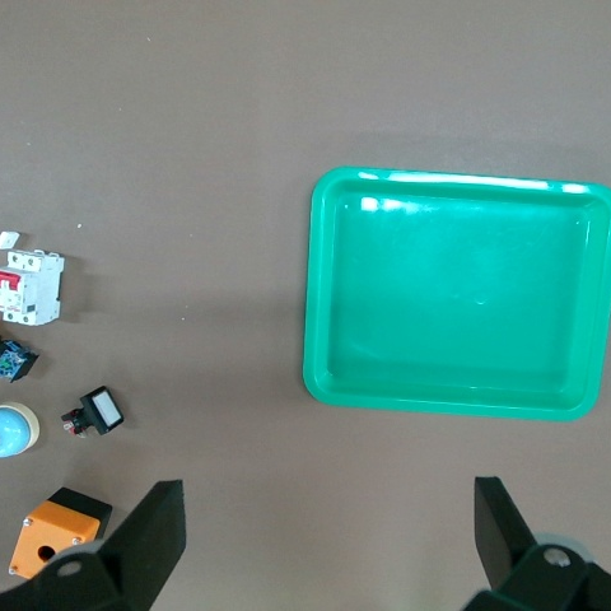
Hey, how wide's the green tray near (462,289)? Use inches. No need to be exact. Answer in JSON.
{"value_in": 13}

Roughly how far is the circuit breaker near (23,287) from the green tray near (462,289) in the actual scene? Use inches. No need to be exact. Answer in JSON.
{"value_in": 19}

